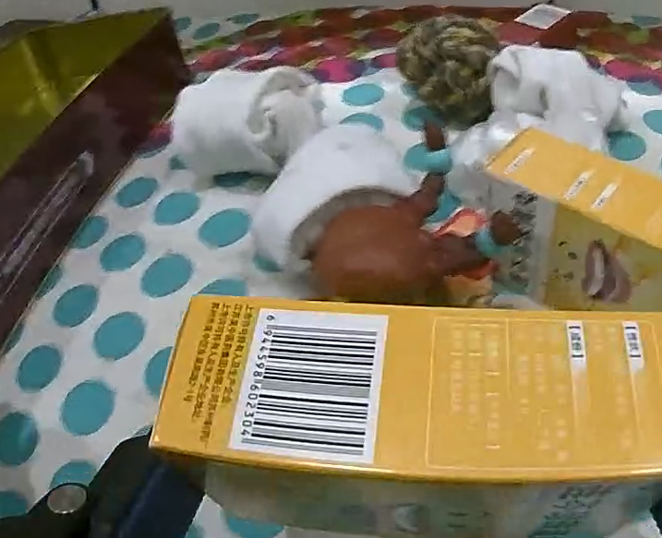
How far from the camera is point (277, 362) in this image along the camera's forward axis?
91 millimetres

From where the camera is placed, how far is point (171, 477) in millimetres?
89

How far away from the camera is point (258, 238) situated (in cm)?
20.8

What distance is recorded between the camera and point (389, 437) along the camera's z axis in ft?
0.263

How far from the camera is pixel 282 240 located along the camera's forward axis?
19.6 cm

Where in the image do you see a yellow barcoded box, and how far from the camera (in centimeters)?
[426, 388], 8.4 centimeters

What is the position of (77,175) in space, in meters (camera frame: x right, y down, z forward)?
(-0.131, -0.045, 0.268)

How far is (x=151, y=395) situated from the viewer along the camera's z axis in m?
0.201

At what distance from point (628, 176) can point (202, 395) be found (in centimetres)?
14.2

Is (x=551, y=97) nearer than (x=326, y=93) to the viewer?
Yes

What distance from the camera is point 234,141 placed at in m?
0.245

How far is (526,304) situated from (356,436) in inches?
5.34

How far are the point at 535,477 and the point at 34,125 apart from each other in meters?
0.402

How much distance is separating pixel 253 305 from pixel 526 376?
47 millimetres

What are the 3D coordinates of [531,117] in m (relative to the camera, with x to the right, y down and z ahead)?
(0.083, -0.063, 0.221)

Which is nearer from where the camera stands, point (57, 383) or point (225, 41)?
point (57, 383)

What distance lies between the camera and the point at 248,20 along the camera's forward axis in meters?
0.420

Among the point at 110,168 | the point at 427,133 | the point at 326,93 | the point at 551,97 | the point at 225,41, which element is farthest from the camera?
the point at 225,41
